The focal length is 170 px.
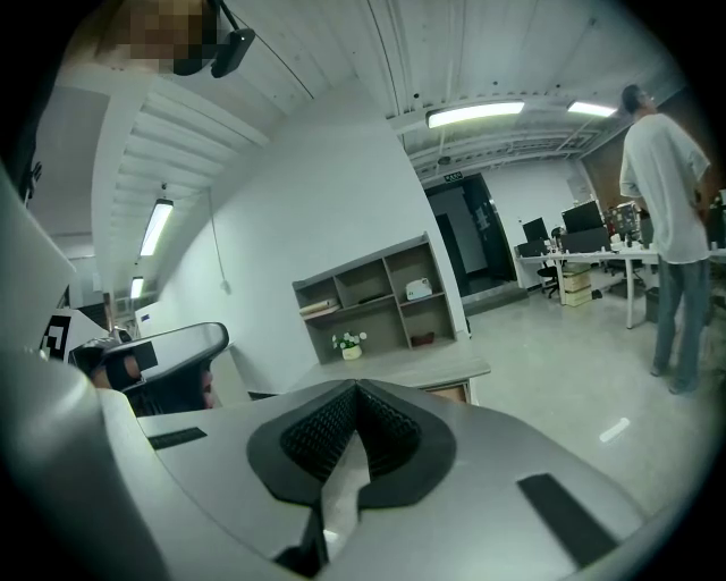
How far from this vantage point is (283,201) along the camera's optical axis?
1.125 metres

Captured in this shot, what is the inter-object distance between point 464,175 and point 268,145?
3.114m

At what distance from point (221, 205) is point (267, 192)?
0.710 metres

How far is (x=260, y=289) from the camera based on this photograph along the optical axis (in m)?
1.298

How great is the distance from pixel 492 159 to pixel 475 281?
2486mm

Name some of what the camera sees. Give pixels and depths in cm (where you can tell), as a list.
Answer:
- small potted plant (349, 344): 101.9 cm
- white shirt (670, 217)

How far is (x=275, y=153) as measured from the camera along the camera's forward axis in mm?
1094

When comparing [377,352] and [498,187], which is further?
[498,187]

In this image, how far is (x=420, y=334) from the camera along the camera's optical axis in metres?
0.972

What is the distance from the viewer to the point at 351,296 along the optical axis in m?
1.058

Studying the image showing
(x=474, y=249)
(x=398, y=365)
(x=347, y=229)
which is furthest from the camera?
(x=474, y=249)

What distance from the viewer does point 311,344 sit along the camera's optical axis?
1.207m

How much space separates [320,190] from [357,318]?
0.889 metres

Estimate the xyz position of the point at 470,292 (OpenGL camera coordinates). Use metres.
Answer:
(2.088, 0.031, -2.961)

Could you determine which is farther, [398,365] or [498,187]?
[498,187]

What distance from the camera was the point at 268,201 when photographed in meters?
1.168

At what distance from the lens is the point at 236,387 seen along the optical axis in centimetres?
126.4

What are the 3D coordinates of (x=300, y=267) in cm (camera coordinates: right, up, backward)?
(-42.6, 18.5, -115.0)
